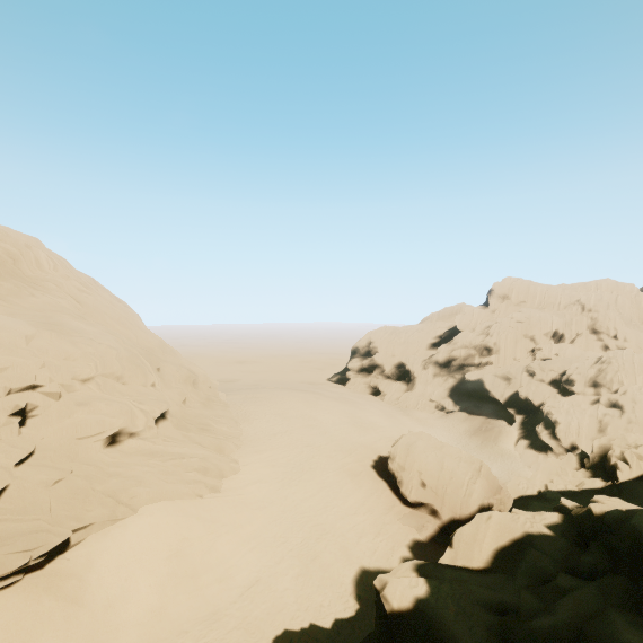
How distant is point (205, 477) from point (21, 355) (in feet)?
46.3

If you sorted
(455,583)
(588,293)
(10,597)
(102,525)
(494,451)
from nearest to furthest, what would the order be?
(455,583), (10,597), (102,525), (494,451), (588,293)

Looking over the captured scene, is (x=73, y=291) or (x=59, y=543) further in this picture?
(x=73, y=291)

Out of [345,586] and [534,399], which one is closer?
[345,586]

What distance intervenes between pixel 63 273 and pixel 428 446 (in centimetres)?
3519

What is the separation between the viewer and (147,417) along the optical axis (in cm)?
2414

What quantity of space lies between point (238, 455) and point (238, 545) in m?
9.56

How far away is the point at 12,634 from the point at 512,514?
60.2ft

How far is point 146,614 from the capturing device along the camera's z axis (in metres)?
16.7

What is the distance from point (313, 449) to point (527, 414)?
33.5 meters

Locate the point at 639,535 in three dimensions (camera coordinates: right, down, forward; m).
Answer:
(6.64, 4.51, 7.67)

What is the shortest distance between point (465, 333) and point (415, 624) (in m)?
70.7

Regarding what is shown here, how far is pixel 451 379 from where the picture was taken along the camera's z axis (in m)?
69.9

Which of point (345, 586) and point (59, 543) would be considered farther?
point (345, 586)

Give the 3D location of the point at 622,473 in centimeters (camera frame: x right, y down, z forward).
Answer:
(1591, 811, 1948)

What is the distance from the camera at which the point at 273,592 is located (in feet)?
65.6

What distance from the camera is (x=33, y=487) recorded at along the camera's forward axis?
53.5 feet

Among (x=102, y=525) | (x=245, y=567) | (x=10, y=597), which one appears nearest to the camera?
(x=10, y=597)

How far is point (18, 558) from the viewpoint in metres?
13.6

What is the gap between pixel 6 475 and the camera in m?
15.5

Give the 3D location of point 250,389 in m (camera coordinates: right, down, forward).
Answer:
(-12.28, 12.00, 61.76)

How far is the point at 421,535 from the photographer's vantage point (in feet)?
89.0

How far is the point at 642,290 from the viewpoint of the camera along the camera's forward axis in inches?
3164
